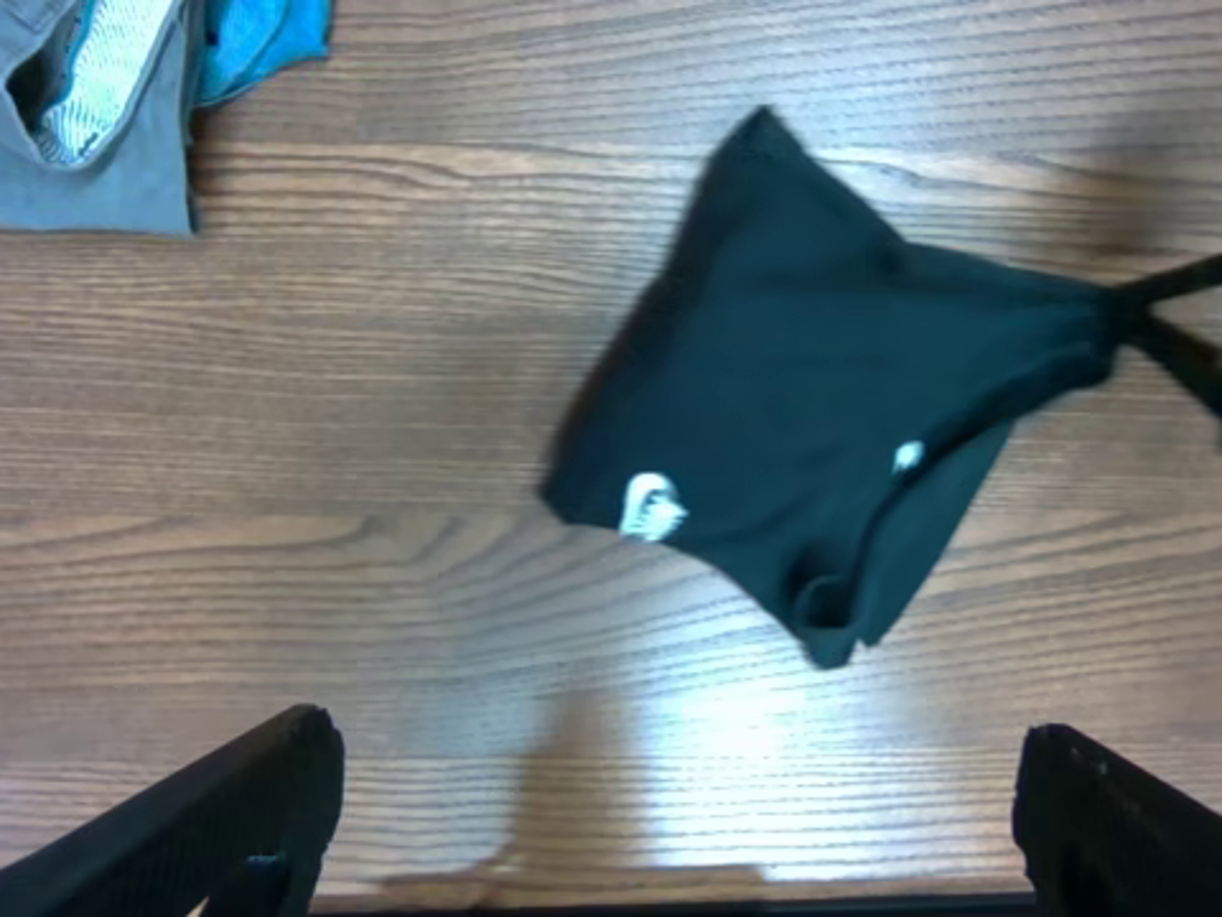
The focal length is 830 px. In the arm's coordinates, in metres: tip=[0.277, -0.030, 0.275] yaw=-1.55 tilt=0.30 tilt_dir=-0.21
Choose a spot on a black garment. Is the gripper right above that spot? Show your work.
Black garment: at (831, 360)
Where the gripper would land: (639, 434)
Error right in the picture ≈ 0.085 m
Error up in the picture ≈ 0.033 m
Picture right, in the arm's axes = (cos(yaw), sin(yaw)) = (cos(-1.55), sin(-1.55)) = (0.021, -1.000)
Picture up, in the arm's axes = (-sin(yaw), cos(yaw)) = (1.000, 0.021)
Move = error right × picture right + error up × picture up = 0.085 × (0.021, -1.000) + 0.033 × (1.000, 0.021) = (0.035, -0.084) m
New position = tip + move = (0.277, -0.030) + (0.035, -0.084) = (0.312, -0.114) m
Distance to move = √(0.035² + (-0.084)²) = 0.091 m
Lined up (within 0.02 m)? 0.091 ≥ 0.02, so no
